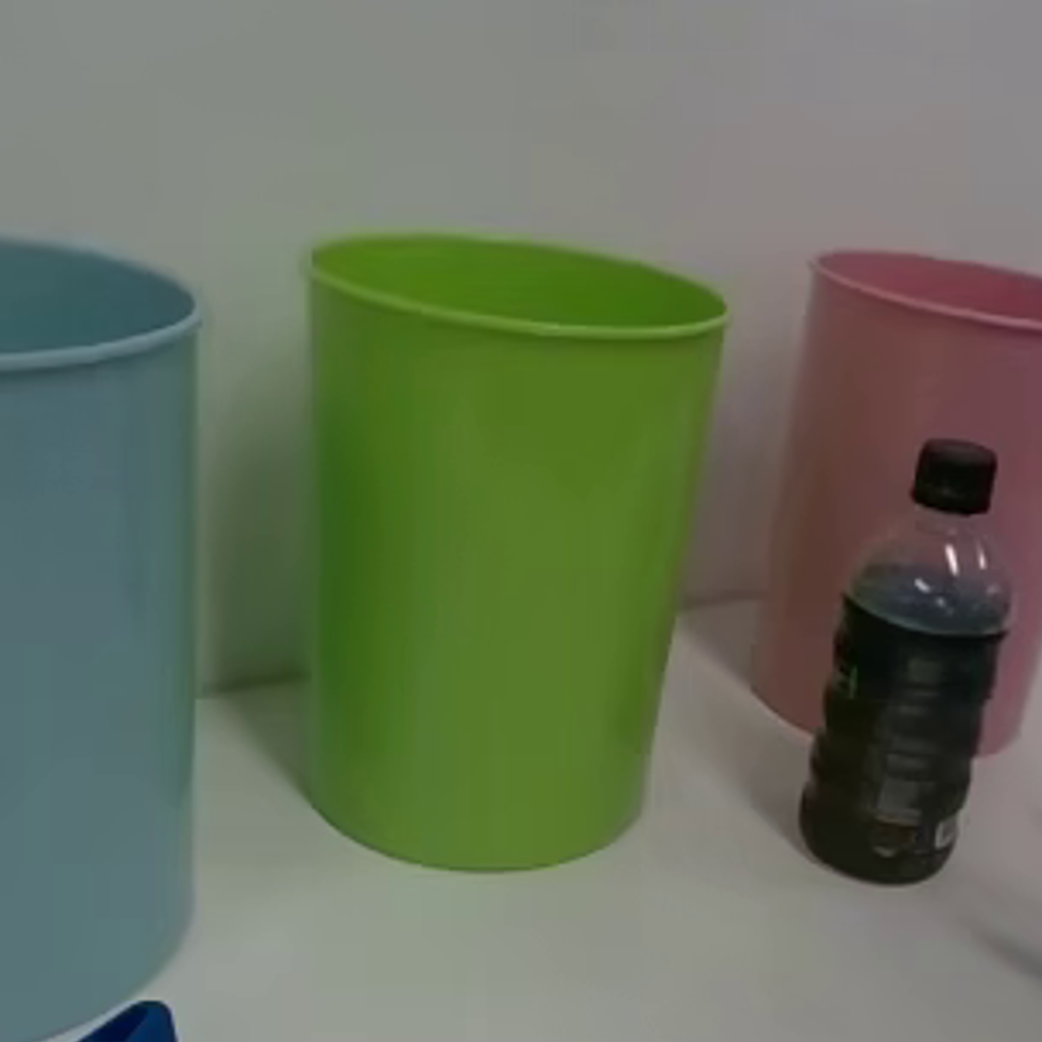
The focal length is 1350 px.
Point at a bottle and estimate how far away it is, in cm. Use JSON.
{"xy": [906, 666], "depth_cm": 49.4}
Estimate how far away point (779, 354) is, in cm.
72.6
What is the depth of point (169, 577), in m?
0.38
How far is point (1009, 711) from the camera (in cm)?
65.7
